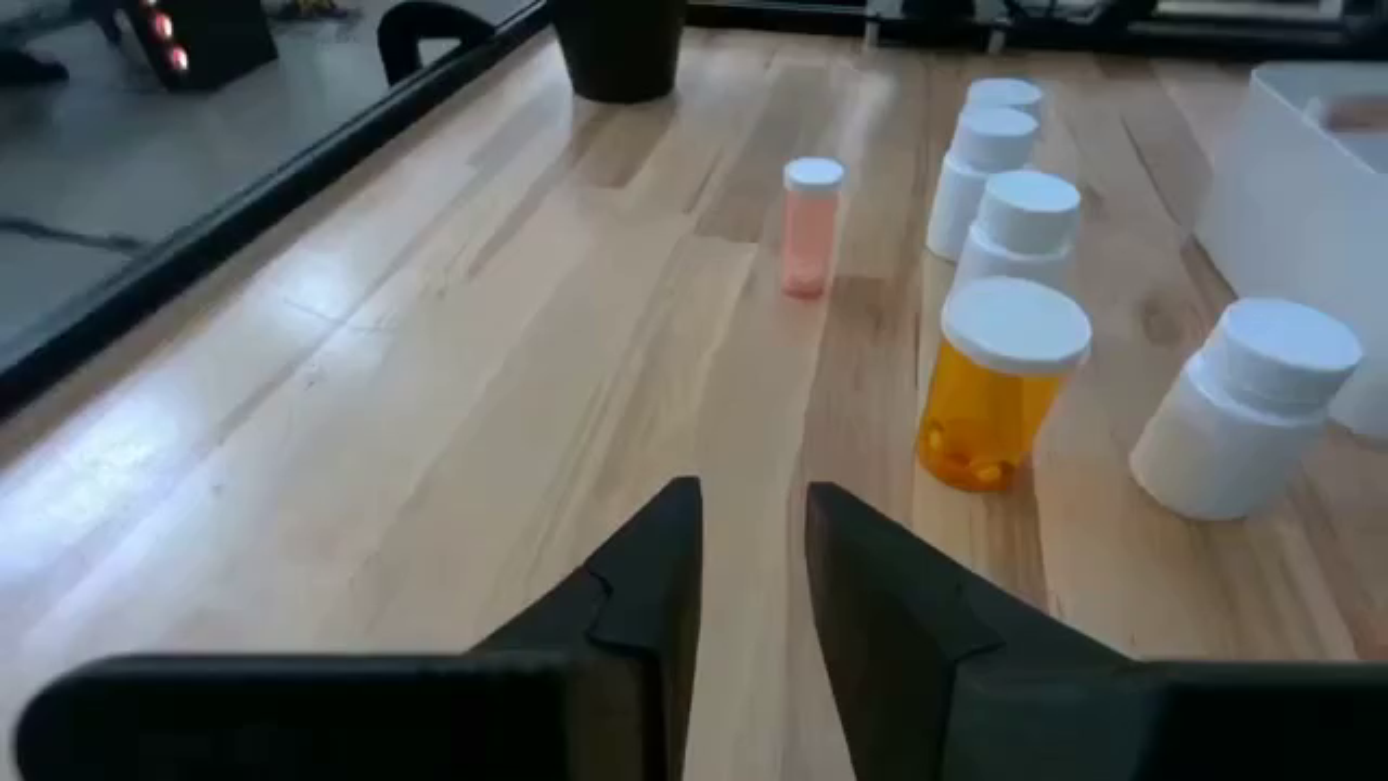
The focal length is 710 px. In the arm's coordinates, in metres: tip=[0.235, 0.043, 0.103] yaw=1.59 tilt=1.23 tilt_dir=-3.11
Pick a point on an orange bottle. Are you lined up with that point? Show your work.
Orange bottle: at (1003, 391)
Spot straight below the gripper: below the image
Offset right in the image ≈ 0.082 m
Offset up in the image ≈ 0.096 m
Image right, in the arm's axes = (cos(yaw), sin(yaw)) = (cos(1.59), sin(1.59)) = (-0.019, 1.000)
Image up, in the arm's axes = (-sin(yaw), cos(yaw)) = (-1.000, -0.019)
Move = offset right * image right + offset up * image up = 0.082 * (-0.019, 1.000) + 0.096 * (-1.000, -0.019) = (-0.098, 0.080) m
Target = tip + move = (0.235, 0.043) + (-0.098, 0.080) = (0.137, 0.123) m
Length of the move = sqrt((-0.098)^2 + 0.080^2) = 0.127 m
Lined up (within 0.02 m)? 0.127 >= 0.02, so no
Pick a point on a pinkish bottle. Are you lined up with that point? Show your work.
Pinkish bottle: at (812, 218)
Spot straight below the gripper: below the image
Offset right in the image ≈ 0.037 m
Offset up in the image ≈ 0.220 m
Image right, in the arm's axes = (cos(yaw), sin(yaw)) = (cos(1.59), sin(1.59)) = (-0.019, 1.000)
Image up, in the arm's axes = (-sin(yaw), cos(yaw)) = (-1.000, -0.019)
Move = offset right * image right + offset up * image up = 0.037 * (-0.019, 1.000) + 0.220 * (-1.000, -0.019) = (-0.221, 0.033) m
Target = tip + move = (0.235, 0.043) + (-0.221, 0.033) = (0.014, 0.076) m
Length of the move = sqrt((-0.221)^2 + 0.033^2) = 0.223 m
Lined up (within 0.02 m)? 0.223 >= 0.02, so no
